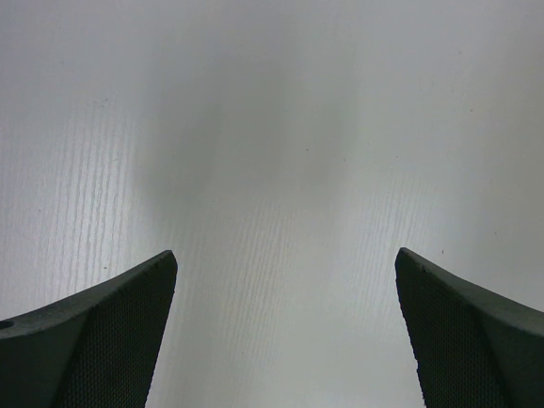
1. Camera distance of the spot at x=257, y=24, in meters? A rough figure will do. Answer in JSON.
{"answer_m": 0.28}
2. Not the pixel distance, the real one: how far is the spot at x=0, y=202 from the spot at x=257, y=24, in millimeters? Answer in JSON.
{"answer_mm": 215}
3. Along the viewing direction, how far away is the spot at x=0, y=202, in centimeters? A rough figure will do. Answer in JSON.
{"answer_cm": 25}
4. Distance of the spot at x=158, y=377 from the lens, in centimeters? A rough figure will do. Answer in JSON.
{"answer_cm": 29}
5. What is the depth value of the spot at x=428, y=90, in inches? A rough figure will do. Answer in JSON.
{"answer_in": 13}
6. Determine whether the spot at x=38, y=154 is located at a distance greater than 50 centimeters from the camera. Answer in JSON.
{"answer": false}
